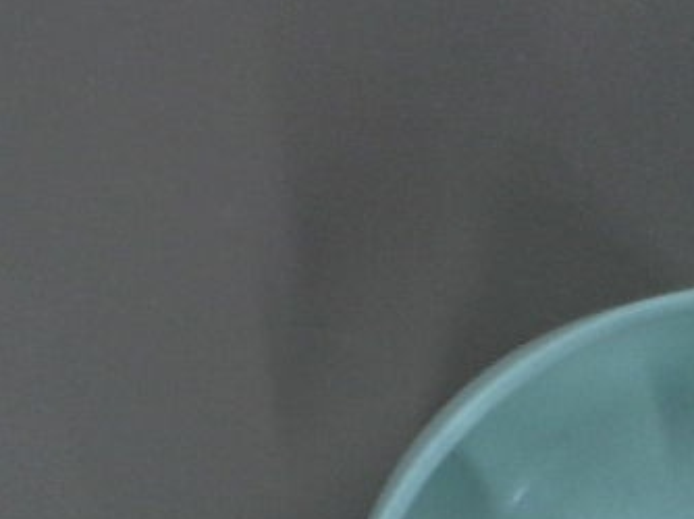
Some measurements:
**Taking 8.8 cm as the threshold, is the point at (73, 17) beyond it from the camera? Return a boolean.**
True

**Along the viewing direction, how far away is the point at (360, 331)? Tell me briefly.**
20.2 cm.

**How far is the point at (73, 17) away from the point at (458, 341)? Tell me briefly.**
About 10.4 cm, straight-line.

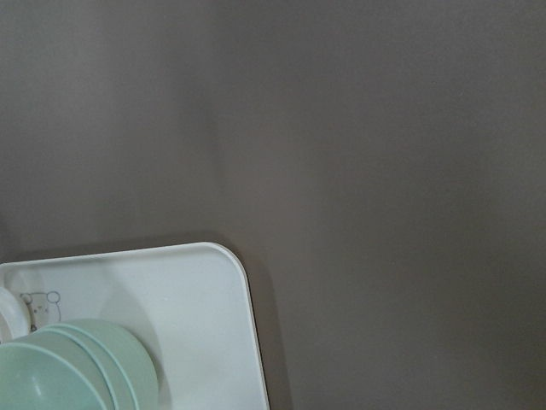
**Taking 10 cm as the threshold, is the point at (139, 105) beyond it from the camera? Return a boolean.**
True

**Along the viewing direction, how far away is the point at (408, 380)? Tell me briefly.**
27.8 cm.

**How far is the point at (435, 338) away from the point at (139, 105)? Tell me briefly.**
About 28.9 cm, straight-line.

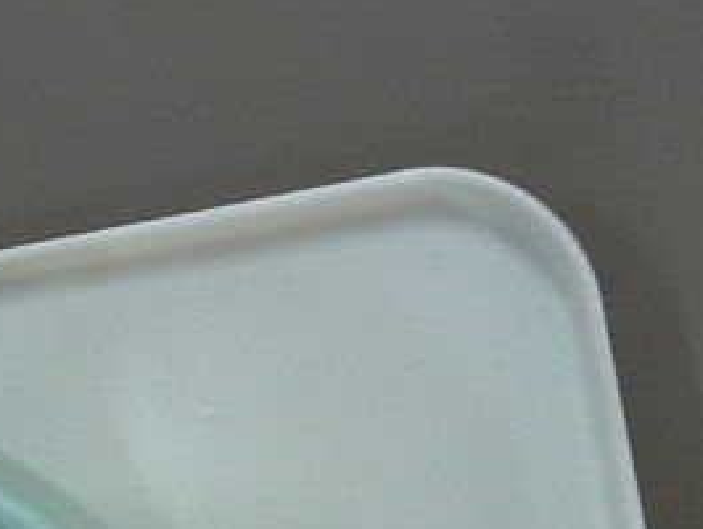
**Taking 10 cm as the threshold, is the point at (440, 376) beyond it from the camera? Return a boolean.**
True

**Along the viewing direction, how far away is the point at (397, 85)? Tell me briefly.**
28.2 cm.

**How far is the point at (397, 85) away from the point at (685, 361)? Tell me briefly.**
About 8.6 cm, straight-line.

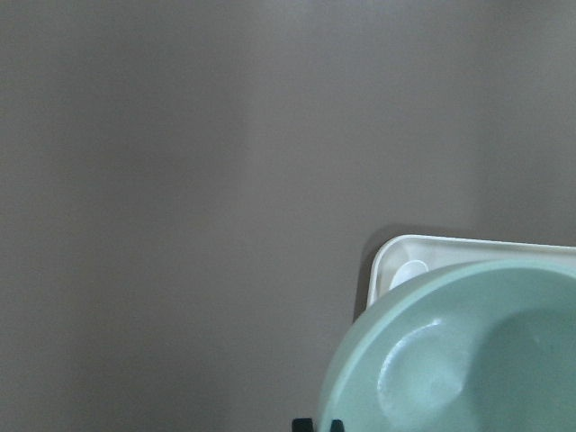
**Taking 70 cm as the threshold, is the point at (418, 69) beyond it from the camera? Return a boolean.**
False

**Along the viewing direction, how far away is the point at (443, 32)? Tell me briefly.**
37.9 cm.

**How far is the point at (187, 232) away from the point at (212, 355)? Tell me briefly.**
About 10.7 cm, straight-line.

